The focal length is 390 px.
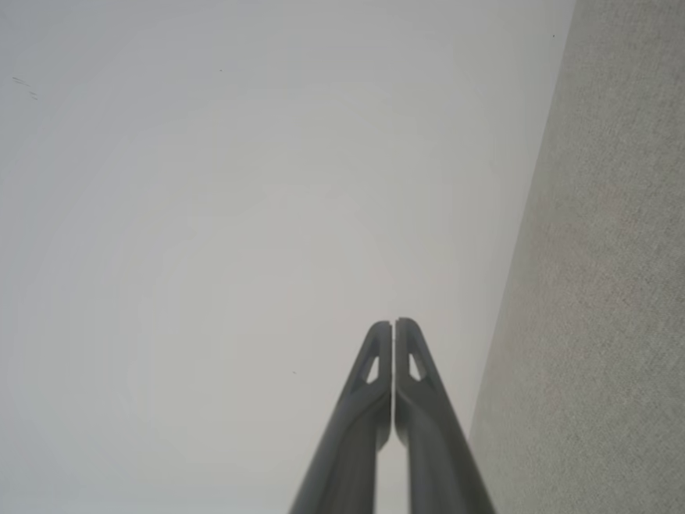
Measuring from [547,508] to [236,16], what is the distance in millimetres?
567

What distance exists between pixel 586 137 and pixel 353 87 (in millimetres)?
299

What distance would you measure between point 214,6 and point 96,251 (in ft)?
1.155

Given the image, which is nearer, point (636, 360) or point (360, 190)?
point (636, 360)

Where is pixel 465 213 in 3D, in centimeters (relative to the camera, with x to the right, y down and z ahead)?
(17.0, -5.9, 52.0)

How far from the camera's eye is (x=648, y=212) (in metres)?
0.177

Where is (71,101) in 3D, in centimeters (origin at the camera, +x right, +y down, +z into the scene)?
(-31.8, -18.3, 48.6)

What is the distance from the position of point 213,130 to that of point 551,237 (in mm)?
408

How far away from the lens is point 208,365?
63.6 cm

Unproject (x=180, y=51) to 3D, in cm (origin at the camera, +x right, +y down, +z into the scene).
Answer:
(-18.4, -23.5, 46.4)

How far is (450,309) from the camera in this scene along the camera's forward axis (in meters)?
0.579

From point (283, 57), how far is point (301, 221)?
0.658 ft

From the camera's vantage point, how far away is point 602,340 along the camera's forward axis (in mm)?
209

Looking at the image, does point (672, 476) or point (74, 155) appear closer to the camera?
point (672, 476)

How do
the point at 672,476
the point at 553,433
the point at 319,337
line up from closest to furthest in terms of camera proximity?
the point at 672,476 < the point at 553,433 < the point at 319,337

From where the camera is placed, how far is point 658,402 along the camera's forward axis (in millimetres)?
163

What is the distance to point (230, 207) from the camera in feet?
1.750

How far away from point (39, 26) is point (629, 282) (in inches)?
24.29

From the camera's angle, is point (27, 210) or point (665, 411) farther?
point (27, 210)

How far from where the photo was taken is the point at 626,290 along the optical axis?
0.629 ft

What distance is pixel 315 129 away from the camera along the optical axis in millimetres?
493

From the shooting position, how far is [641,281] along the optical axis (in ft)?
0.589

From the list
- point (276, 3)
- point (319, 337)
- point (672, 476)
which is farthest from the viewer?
point (319, 337)
